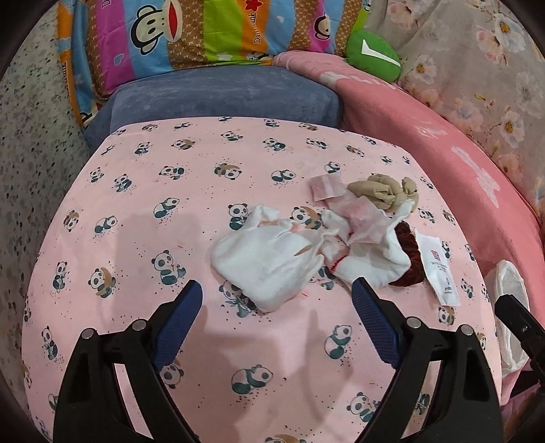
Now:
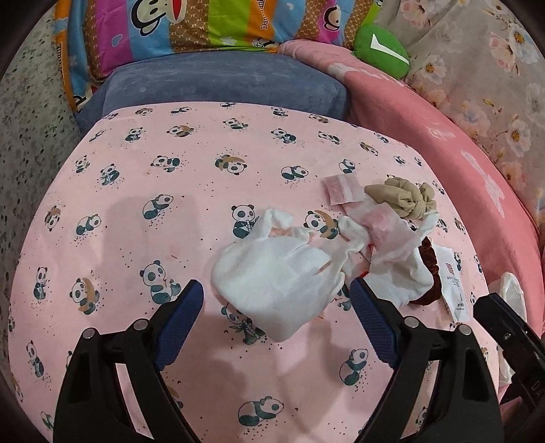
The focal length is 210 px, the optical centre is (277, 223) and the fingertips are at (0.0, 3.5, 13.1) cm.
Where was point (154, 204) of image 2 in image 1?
[163, 205]
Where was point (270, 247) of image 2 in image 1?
[258, 234]
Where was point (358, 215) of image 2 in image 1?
[338, 208]
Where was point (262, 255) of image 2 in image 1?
[251, 240]
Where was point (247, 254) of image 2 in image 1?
[240, 240]
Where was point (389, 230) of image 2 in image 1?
[367, 219]
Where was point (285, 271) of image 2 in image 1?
[271, 252]
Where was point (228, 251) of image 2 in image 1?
[224, 240]
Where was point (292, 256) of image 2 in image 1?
[277, 240]
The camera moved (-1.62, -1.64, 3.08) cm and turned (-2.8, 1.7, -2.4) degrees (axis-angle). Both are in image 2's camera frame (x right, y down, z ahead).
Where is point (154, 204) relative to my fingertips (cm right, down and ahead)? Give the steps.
Match in image 1: (163, 205)
Lens distortion: large, but it has little effect on this depth
Without the rotation = (163, 205) rotated by (2.8, -1.7, 2.4) degrees = (155, 189)
Parallax in y = 189 - 204 = -15 px
Pixels from centre = 189 - 223 = -34 px
Depth = (focal length * move down - pixels from centre * move ahead) / parallax = (210 * (-1.64) - (-34) * 3.08) / (-15) = (-344.4 - (-104.72)) / (-15) = -239.68 / (-15) = 16.0 cm
Right of the camera ~ -10.8 cm
Down from the camera ~ -1.7 cm
From the fingertips = (right, down, depth) - fingertips = (-10.8, -1.7, 16.0) - (0.0, 3.5, 13.1) = (-10.8, -5.2, 2.9) cm
Between the fingers? no
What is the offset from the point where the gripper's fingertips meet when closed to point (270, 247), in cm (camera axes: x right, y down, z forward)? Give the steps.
Match in image 1: (258, 234)
Lens distortion: small
Without the rotation = (258, 234) rotated by (2.8, -1.7, 2.4) degrees = (251, 223)
Parallax in y = 223 - 247 = -24 px
Pixels from centre = 223 - 223 = 0 px
Depth = (focal length * move down - pixels from centre * move ahead) / parallax = (210 * (-1.64) - 0 * 3.08) / (-24) = (-344.4 - 0) / (-24) = -344.4 / (-24) = 14.3 cm
Right of the camera = (x - centre x) * depth / focal length = (270 - 277) * 14.3 / 210 = -0.5 cm
Down from the camera = (y - centre y) * depth / focal length = (247 - 223) * 14.3 / 210 = 1.6 cm
From the fingertips = (right, down, depth) - fingertips = (-0.5, 1.6, 14.3) - (0.0, 3.5, 13.1) = (-0.5, -1.9, 1.2) cm
Between the fingers? no
